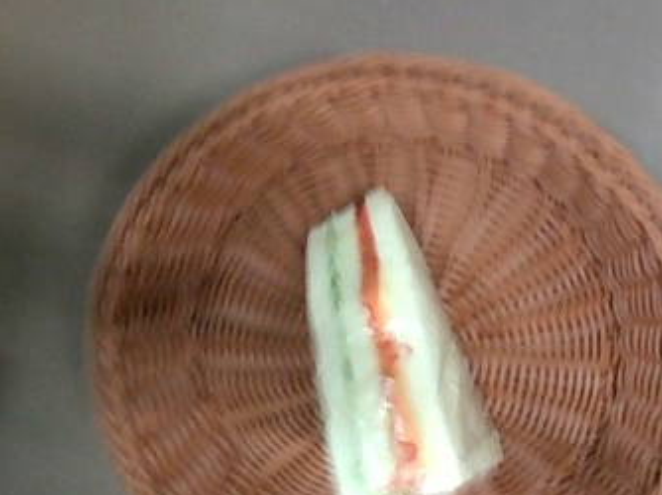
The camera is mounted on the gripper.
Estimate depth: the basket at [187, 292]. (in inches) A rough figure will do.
~16 inches

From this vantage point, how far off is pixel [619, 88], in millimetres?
~366 millimetres

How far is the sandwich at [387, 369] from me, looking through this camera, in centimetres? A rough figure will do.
~31 centimetres

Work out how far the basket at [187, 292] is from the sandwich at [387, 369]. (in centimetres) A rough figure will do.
~14 centimetres

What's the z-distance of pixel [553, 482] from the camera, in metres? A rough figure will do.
~0.39 metres

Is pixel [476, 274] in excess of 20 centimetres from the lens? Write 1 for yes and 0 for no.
1

